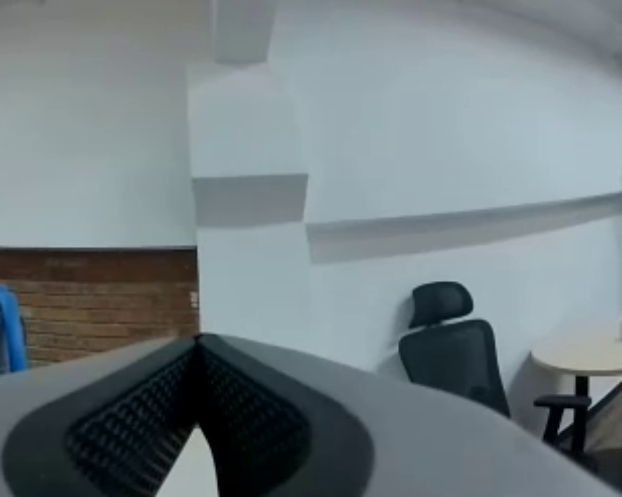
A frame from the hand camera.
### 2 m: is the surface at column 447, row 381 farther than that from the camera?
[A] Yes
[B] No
[B] No

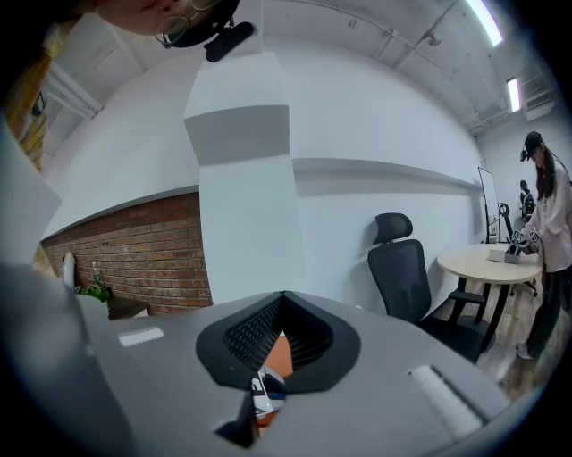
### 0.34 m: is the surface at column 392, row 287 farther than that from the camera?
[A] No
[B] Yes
[B] Yes

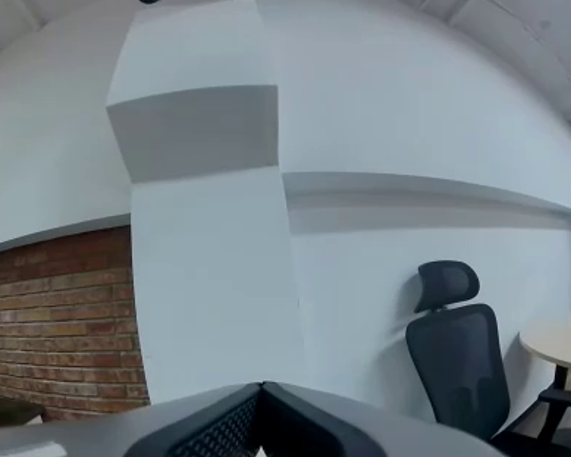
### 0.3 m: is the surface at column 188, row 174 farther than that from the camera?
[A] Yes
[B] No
[A] Yes

